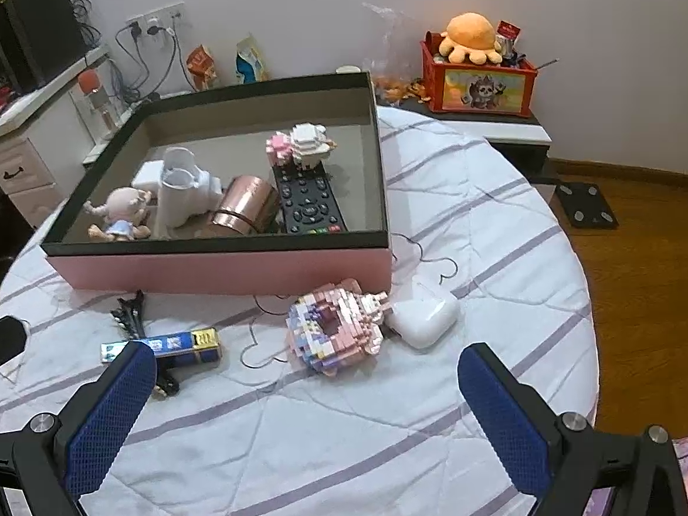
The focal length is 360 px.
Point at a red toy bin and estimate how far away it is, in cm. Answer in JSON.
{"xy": [479, 85], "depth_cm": 86.5}
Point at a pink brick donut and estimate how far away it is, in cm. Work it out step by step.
Location: (332, 332)
Endpoints: (289, 348), (387, 302)
Size in pixels = √((387 - 289)² + (348 - 302)²) = 108 px
True size ≈ 6.4 cm
Depth = focal length · true size / size in pixels = 360 · 6.4 / 108 = 21.3 cm
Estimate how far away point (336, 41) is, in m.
1.04
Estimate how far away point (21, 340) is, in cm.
12.7
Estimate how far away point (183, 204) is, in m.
0.28
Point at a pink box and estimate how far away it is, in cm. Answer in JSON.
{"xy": [224, 273], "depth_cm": 24.0}
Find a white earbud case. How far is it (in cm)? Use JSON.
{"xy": [423, 314], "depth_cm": 20.6}
